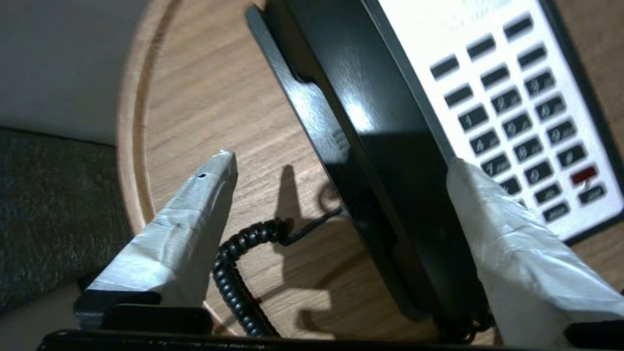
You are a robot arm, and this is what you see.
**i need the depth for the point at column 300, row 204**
Roughly 23.8 cm from the viewpoint.

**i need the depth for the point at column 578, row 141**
Roughly 16.7 cm from the viewpoint.

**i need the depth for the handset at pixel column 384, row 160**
Roughly 16.0 cm from the viewpoint.

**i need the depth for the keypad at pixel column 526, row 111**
Roughly 16.6 cm from the viewpoint.

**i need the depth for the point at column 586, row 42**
Roughly 22.4 cm from the viewpoint.

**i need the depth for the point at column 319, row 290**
Roughly 23.8 cm from the viewpoint.

